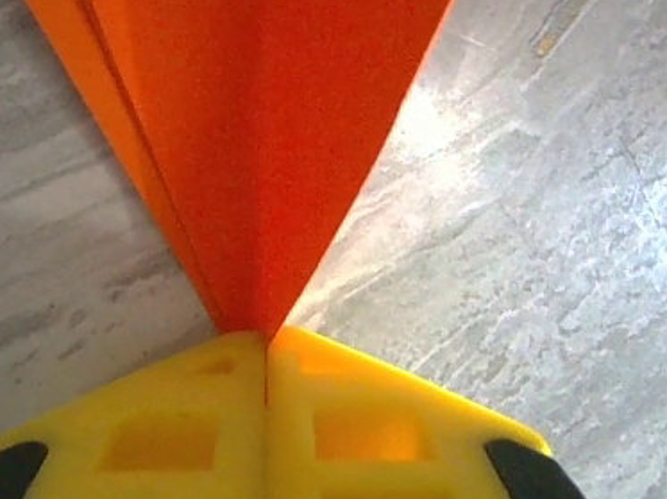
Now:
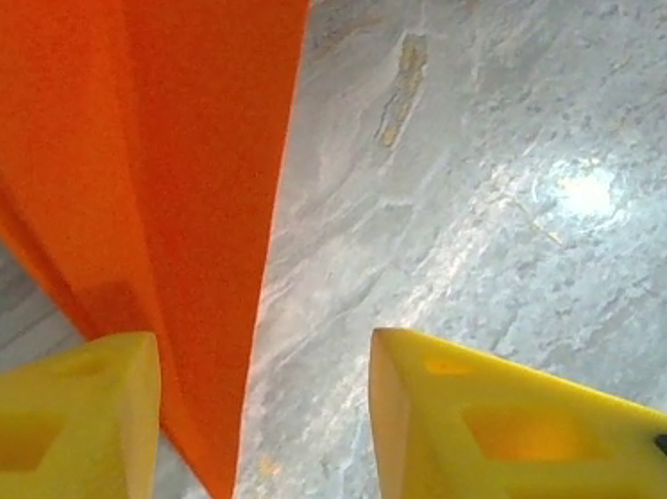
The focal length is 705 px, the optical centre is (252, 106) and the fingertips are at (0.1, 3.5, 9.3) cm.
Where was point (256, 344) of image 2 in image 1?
[325, 266]
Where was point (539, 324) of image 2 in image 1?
[608, 303]
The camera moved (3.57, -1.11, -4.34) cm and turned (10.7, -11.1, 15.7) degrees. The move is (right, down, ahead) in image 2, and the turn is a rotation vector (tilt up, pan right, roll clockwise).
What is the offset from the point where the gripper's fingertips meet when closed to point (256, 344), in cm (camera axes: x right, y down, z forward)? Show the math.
Match in image 1: (325, 266)
Lens distortion: small
Without the rotation = (325, 266) rotated by (-10.7, 11.1, -15.7) degrees = (541, 373)
Parallax in x = 541 - 256 = 285 px
Pixels from centre = 541 - 252 = 289 px
Depth = (focal length * move right - pixels from centre * move ahead) / parallax = (705 * 3.57 - 289 * (-4.34)) / 285 = (2516.85 - (-1254.26)) / 285 = 3771.11 / 285 = 13.2 cm
Right of the camera = (x - centre x) * depth / focal length = (256 - 252) * 13.2 / 705 = 0.1 cm
Down from the camera = (y - centre y) * depth / focal length = (344 - 106) * 13.2 / 705 = 4.5 cm
From the fingertips = (right, down, depth) - fingertips = (0.1, 4.5, 13.2) - (0.1, 3.5, 9.3) = (0.0, 1.0, 3.9) cm
Between the fingers? no
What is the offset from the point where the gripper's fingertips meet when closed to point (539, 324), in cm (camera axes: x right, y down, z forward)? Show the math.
Match in image 1: (608, 303)
Lens distortion: small
Without the rotation = (608, 303) rotated by (-10.7, 11.1, -15.7) degrees = (904, 343)
Parallax in x = 904 - 539 = 365 px
Pixels from centre = 904 - 252 = 652 px
Depth = (focal length * move right - pixels from centre * move ahead) / parallax = (705 * 3.57 - 652 * (-4.34)) / 365 = (2516.85 - (-2829.68)) / 365 = 5346.53 / 365 = 14.6 cm
Right of the camera = (x - centre x) * depth / focal length = (539 - 252) * 14.6 / 705 = 5.9 cm
Down from the camera = (y - centre y) * depth / focal length = (324 - 106) * 14.6 / 705 = 4.5 cm
From the fingertips = (right, down, depth) - fingertips = (5.9, 4.5, 14.6) - (0.1, 3.5, 9.3) = (5.8, 1.0, 5.3) cm
Between the fingers? no
